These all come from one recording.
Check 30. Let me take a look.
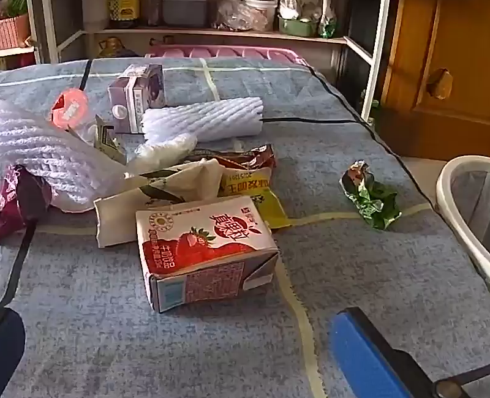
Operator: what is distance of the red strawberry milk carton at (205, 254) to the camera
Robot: 19.9 cm
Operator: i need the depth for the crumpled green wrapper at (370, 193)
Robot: 28.3 cm
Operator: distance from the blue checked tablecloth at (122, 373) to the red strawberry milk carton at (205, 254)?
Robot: 7.6 cm
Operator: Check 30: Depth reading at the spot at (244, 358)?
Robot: 18.2 cm
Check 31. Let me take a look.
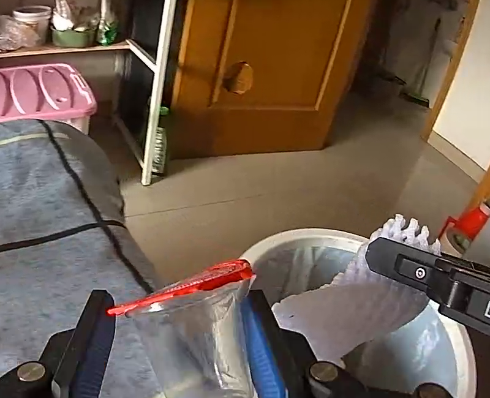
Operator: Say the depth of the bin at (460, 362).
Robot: 28.1 cm
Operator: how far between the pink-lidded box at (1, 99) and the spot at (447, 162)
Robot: 247.9 cm
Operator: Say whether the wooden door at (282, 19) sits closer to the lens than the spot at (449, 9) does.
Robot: yes
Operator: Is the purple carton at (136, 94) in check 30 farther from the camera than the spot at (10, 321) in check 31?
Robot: yes
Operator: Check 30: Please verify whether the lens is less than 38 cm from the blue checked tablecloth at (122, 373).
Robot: yes
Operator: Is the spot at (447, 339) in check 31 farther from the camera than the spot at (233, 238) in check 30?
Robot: yes
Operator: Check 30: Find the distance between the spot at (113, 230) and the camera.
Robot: 22.0 cm
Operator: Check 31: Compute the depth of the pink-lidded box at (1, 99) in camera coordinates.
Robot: 80.4 cm
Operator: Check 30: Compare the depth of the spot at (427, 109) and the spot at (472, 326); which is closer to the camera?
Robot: the spot at (472, 326)
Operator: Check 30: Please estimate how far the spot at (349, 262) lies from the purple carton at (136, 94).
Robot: 24.0 cm
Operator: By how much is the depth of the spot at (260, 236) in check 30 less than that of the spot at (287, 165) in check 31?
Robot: 136.2 cm
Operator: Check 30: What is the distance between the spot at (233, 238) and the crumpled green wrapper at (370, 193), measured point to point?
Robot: 13.2 cm
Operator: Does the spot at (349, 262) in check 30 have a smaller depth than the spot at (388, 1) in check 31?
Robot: yes
